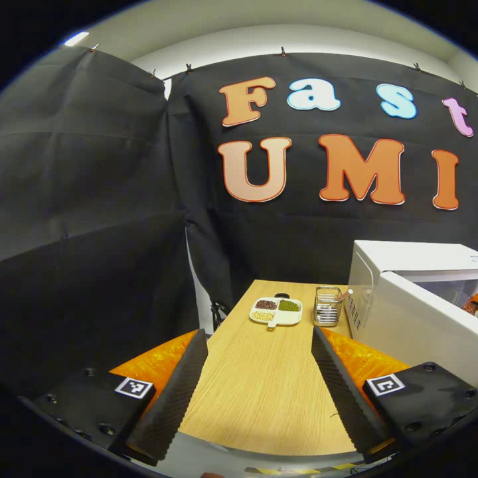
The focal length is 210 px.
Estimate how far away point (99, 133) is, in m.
0.535
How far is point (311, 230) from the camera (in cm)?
87.3
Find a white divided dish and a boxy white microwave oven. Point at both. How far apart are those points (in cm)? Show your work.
White divided dish: at (285, 317), depth ≈ 59.8 cm
Boxy white microwave oven: at (427, 322), depth ≈ 21.3 cm
Difference in the image plane ≈ 19.9 cm
Depth difference = 59.8 - 21.3 = 38.5 cm
Straight-line distance = √(difference in the image plane² + depth difference²) = √(19.9² + 38.5²) = 43.3 cm
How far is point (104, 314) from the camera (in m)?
0.563
